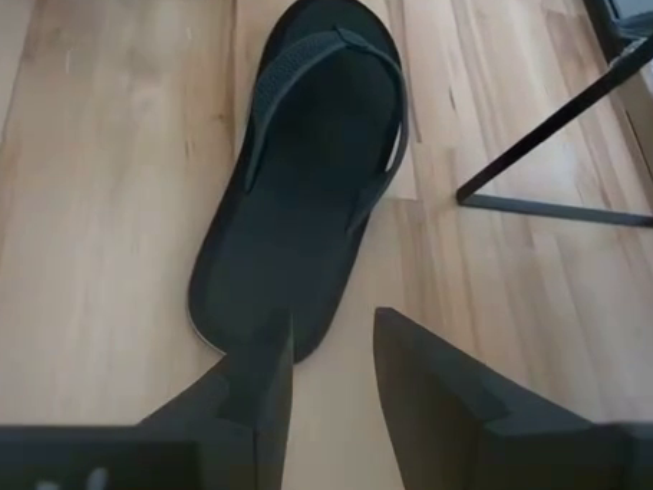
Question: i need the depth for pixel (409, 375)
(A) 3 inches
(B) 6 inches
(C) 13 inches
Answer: (A) 3 inches

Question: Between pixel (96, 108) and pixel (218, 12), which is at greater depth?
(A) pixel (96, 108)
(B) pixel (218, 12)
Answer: (B) pixel (218, 12)

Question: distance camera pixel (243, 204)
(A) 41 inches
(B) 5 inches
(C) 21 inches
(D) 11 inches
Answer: (D) 11 inches

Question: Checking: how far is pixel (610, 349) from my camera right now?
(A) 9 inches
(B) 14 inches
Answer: (B) 14 inches

